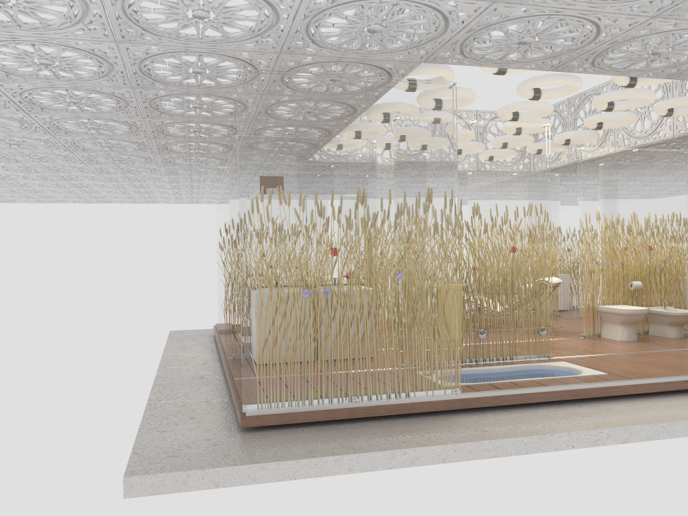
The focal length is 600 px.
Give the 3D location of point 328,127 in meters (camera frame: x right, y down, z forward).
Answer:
(-0.12, -1.03, 4.68)

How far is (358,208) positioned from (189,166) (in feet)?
21.3

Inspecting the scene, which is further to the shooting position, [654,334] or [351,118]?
[654,334]

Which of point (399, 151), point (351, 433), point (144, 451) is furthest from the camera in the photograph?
point (399, 151)

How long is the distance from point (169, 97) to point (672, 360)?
19.4 feet

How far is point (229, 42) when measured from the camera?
4.47 meters

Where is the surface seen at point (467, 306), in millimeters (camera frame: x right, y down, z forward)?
(1318, 511, 6336)

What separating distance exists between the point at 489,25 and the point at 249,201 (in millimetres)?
2156

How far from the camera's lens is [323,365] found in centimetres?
467

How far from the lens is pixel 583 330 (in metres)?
8.20

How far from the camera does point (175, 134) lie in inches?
307

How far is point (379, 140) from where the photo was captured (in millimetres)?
4786

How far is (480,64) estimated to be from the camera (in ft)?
16.7

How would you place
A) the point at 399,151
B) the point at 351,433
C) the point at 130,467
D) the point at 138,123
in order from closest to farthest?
the point at 130,467 → the point at 351,433 → the point at 399,151 → the point at 138,123

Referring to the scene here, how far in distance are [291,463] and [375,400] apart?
1.06 metres

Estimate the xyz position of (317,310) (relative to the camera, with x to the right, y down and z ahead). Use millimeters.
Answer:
(-208, 407, 4662)

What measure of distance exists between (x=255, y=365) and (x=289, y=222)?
112 cm

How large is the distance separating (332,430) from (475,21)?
317 centimetres

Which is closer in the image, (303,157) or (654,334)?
(303,157)

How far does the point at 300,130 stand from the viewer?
4.63 m

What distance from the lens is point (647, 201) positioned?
837 centimetres

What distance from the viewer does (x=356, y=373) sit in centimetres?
474

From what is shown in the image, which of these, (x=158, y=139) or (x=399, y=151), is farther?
(x=158, y=139)
